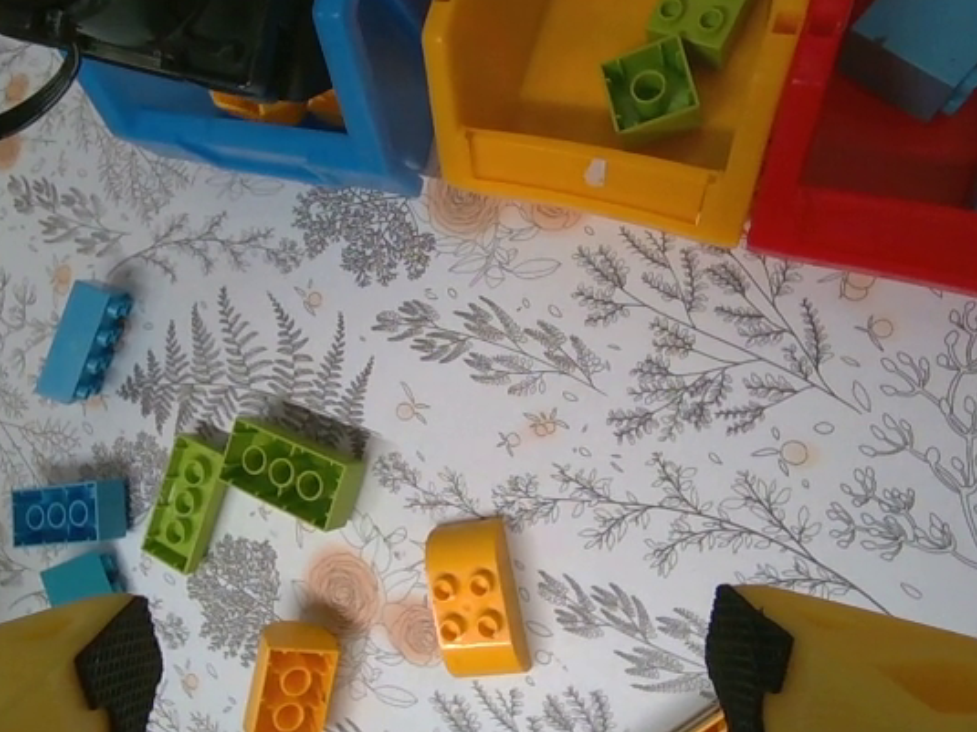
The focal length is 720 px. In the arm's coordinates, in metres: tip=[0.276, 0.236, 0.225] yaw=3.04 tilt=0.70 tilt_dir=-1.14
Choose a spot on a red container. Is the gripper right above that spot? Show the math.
Red container: pixel (875, 209)
Going straight down, the gripper lands at: (634, 507)
Error right in the picture: about 0.085 m
Error up in the picture: about 0.095 m
Picture right, in the arm's axes = (cos(yaw), sin(yaw)) = (cos(3.04), sin(3.04)) = (-0.995, 0.101)
Picture up, in the arm's axes = (-sin(yaw), cos(yaw)) = (-0.101, -0.995)
Move = error right * picture right + error up * picture up = 0.085 * (-0.995, 0.101) + 0.095 * (-0.101, -0.995) = (-0.094, -0.086) m
Goal = tip + move = (0.276, 0.236) + (-0.094, -0.086) = (0.182, 0.150) m
Distance to move = sqrt((-0.094)^2 + (-0.086)^2) = 0.127 m
Lined up (within 0.02 m)? 0.127 >= 0.02, so no
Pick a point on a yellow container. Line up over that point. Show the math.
Yellow container: pixel (565, 154)
Going straight down, the gripper lands at: (634, 507)
Error right in the picture: about -0.011 m
Error up in the picture: about 0.132 m
Picture right, in the arm's axes = (cos(yaw), sin(yaw)) = (cos(3.04), sin(3.04)) = (-0.995, 0.101)
Picture up, in the arm's axes = (-sin(yaw), cos(yaw)) = (-0.101, -0.995)
Move = error right * picture right + error up * picture up = -0.011 * (-0.995, 0.101) + 0.132 * (-0.101, -0.995) = (-0.002, -0.132) m
Goal = tip + move = (0.276, 0.236) + (-0.002, -0.132) = (0.274, 0.104) m
Distance to move = sqrt((-0.002)^2 + (-0.132)^2) = 0.132 m
Lined up before moving (within 0.02 m)? 0.132 >= 0.02, so no
